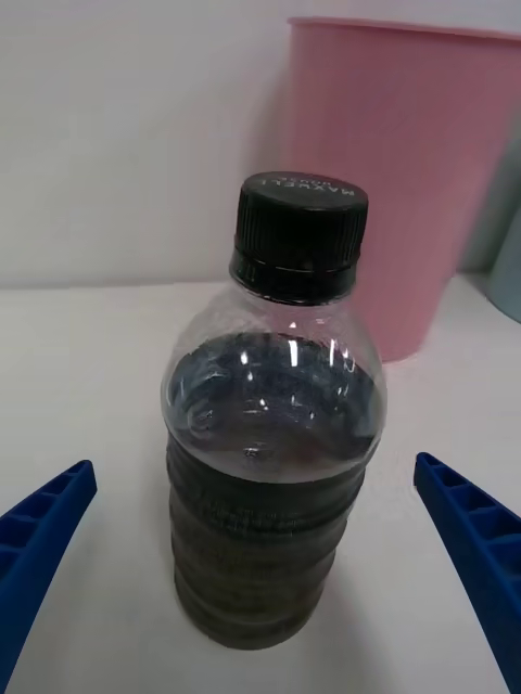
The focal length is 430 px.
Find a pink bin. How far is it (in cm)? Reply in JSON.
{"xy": [426, 128], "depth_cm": 24.2}
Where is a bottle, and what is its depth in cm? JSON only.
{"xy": [271, 418], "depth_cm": 10.8}
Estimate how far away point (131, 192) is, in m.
0.378
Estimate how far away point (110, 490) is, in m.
0.238
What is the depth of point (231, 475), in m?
0.110
